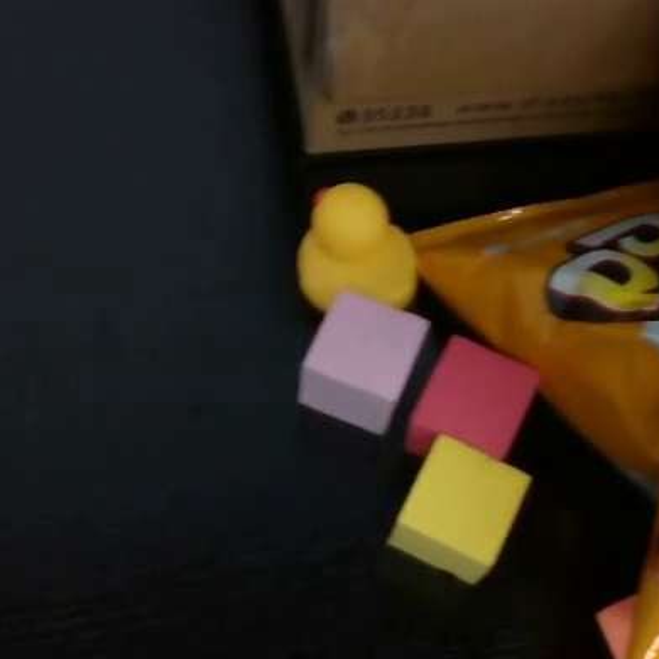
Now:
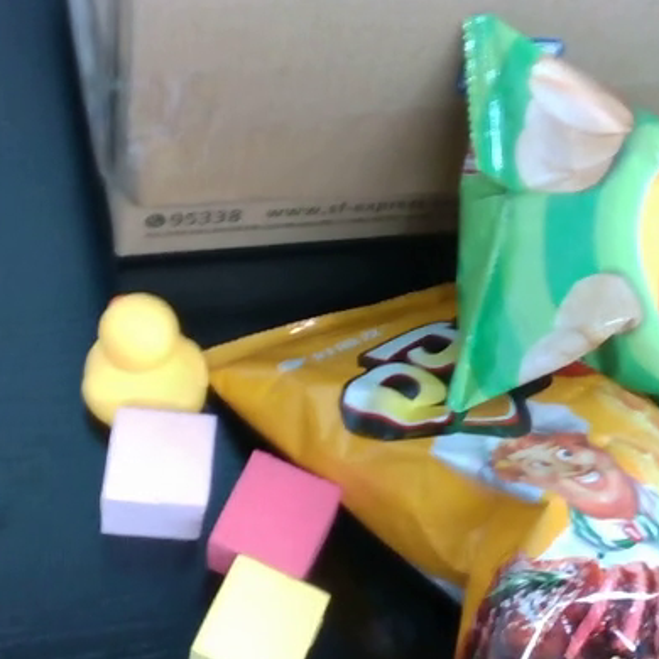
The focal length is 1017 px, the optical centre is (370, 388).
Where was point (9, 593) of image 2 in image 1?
[215, 472]
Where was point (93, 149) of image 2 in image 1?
[286, 45]
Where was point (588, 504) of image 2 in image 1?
out of view
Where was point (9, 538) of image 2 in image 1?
[213, 420]
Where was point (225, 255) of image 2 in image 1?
[413, 151]
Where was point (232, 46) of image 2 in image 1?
out of view
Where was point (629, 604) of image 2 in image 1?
out of view
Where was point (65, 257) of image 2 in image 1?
[259, 153]
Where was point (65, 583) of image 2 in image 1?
[265, 465]
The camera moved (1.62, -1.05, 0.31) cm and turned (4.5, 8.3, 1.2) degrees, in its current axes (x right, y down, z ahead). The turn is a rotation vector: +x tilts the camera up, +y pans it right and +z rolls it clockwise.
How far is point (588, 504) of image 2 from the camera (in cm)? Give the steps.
Same point in image 1: out of view, so can't triangulate
Estimated depth ~ 30.6 cm
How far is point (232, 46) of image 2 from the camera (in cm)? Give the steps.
Same point in image 1: out of view, so can't triangulate
Estimated depth ~ 35.3 cm
